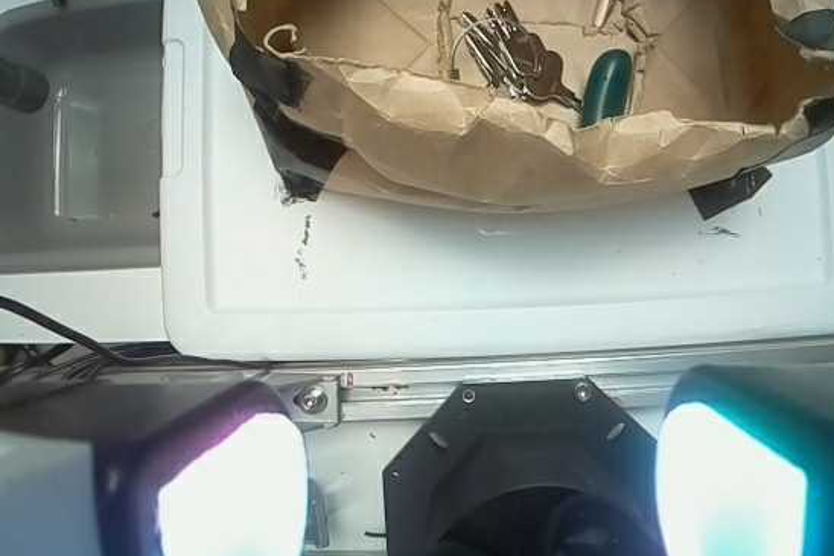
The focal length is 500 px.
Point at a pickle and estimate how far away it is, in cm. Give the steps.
Location: (604, 87)
Edges: (586, 86), (631, 92)
Apparent span = √((631 − 586)² + (92 − 86)²) = 45 px
Real span ≈ 2.5 cm
Depth = focal length × real span ÷ apparent span = 500 × 2.5 ÷ 45 = 27.8 cm
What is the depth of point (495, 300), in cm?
27.8
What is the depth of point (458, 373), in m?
0.275
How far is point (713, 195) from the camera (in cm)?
26.0
